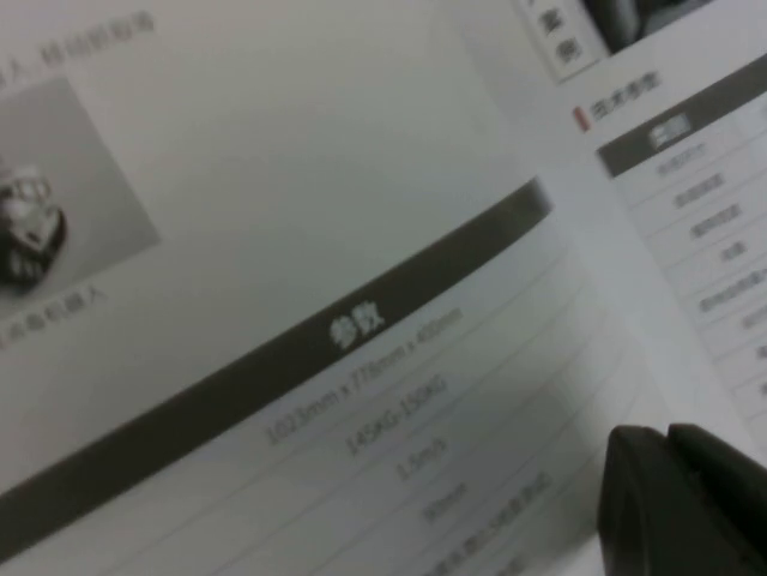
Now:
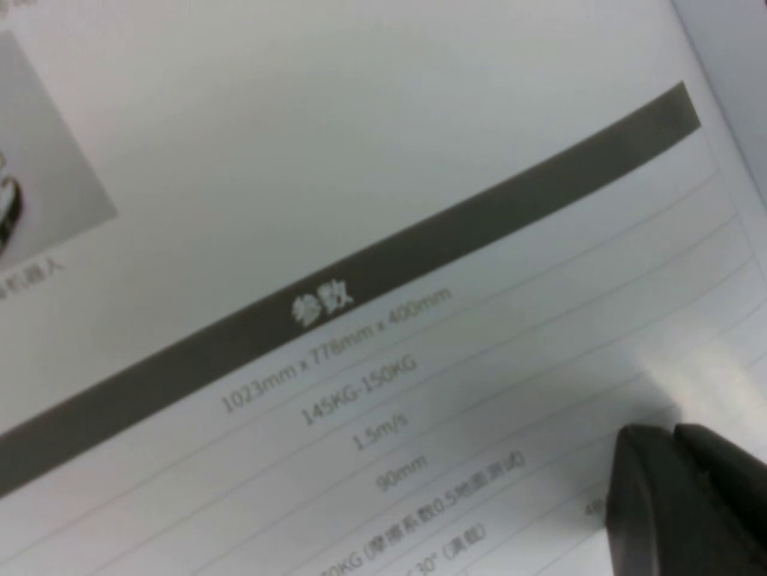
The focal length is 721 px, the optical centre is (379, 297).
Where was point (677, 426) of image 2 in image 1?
on the gripper
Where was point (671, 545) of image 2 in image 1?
on the gripper
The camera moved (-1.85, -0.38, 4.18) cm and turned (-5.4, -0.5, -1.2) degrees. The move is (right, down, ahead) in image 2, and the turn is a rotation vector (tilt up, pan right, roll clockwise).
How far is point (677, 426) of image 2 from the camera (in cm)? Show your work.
In image 1: it moves with the camera, so can't triangulate
Depth ≈ 11.1 cm
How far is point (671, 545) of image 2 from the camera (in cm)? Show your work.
In image 1: it moves with the camera, so can't triangulate
Depth ≈ 7.8 cm
